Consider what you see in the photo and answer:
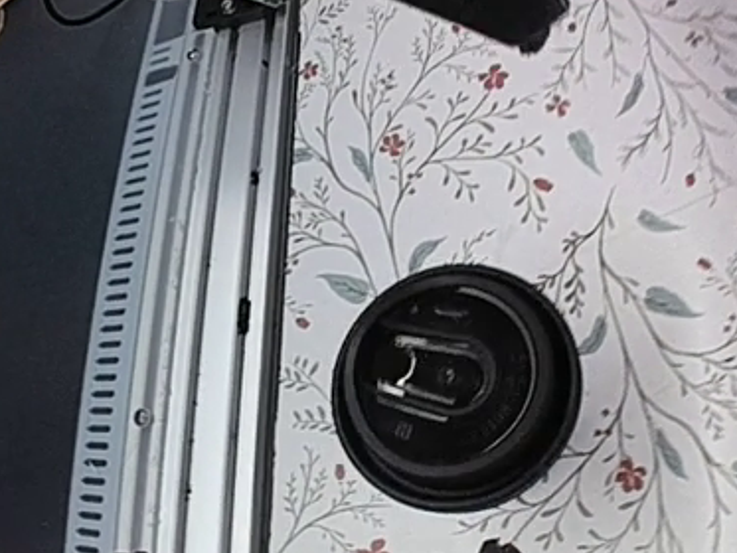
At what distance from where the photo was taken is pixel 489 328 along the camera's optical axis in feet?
0.749

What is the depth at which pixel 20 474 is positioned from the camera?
0.395m

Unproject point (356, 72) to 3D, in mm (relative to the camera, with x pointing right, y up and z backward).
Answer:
(-7, 136, -436)

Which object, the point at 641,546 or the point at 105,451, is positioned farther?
the point at 105,451

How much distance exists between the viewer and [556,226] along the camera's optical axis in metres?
0.357

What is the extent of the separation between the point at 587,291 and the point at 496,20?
252 millimetres

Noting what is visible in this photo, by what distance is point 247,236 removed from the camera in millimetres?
412

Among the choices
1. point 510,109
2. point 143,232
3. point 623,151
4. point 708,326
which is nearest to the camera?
point 708,326

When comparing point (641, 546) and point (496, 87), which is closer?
point (641, 546)

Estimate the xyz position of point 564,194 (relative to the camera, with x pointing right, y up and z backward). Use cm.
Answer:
(10.9, 4.4, -36.2)

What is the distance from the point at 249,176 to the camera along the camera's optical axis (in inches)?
16.93

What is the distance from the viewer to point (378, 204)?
395 mm

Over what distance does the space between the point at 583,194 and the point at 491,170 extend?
5.6 centimetres

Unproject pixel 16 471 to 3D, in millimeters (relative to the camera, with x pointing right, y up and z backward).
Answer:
(-233, -135, -397)

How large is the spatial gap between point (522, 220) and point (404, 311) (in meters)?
0.149

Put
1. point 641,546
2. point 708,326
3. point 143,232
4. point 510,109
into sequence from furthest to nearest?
1. point 143,232
2. point 510,109
3. point 708,326
4. point 641,546

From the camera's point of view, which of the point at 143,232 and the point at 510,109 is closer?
the point at 510,109

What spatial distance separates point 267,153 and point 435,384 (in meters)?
0.254

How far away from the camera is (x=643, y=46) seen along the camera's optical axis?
0.380 m

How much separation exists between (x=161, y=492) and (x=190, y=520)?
26 mm

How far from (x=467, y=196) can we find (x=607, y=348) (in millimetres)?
117

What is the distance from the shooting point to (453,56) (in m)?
0.418

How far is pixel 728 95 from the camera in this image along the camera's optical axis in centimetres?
35.2
